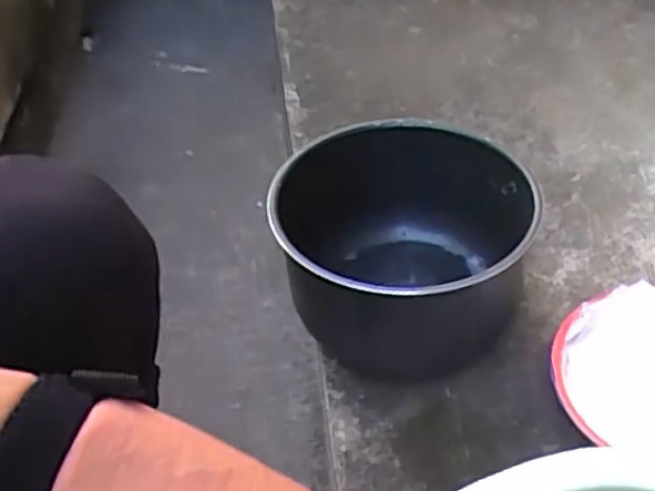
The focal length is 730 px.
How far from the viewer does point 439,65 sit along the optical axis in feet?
3.63

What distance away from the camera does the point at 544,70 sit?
1146 mm

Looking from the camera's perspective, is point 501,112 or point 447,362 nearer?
point 447,362

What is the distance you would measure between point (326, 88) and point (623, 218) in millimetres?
444

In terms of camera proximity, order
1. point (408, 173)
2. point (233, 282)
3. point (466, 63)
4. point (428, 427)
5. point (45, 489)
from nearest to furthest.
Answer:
1. point (45, 489)
2. point (428, 427)
3. point (408, 173)
4. point (233, 282)
5. point (466, 63)

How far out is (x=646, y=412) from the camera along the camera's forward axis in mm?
549

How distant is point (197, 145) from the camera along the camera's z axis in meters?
1.21

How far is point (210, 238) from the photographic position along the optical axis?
3.384 ft

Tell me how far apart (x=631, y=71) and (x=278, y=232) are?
0.74 meters

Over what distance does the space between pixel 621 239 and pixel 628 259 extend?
0.092ft

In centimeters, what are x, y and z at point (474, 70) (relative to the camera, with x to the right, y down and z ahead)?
(22.8, -27.2, 111.3)

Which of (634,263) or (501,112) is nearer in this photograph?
(634,263)

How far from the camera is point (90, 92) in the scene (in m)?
1.26

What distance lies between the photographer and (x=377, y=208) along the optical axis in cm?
76.5

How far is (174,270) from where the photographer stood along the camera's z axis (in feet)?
3.24

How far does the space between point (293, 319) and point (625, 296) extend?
44.4cm

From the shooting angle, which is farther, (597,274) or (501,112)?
(501,112)

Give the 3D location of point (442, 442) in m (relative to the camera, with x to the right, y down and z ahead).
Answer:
(0.096, 0.165, 0.603)

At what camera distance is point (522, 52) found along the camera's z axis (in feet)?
3.90

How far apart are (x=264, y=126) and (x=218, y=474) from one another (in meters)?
1.03

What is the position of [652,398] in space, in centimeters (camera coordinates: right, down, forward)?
(25.3, 12.0, 54.7)

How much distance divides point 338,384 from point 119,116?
0.77 metres

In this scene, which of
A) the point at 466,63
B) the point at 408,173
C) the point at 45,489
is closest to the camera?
the point at 45,489
